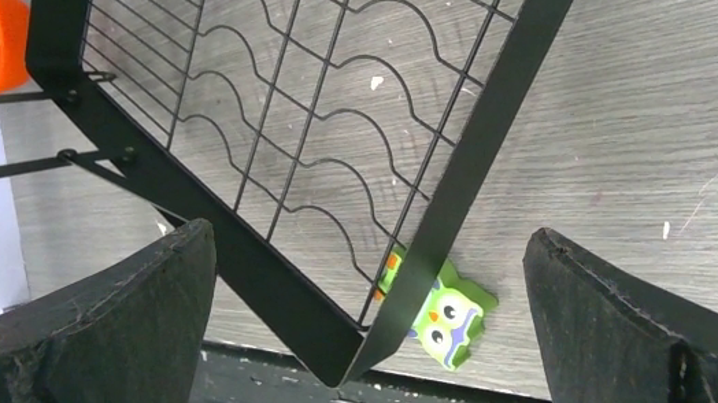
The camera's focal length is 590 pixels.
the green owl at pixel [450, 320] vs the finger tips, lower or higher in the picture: lower
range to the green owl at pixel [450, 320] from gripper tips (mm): 207
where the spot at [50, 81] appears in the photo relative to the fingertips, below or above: above
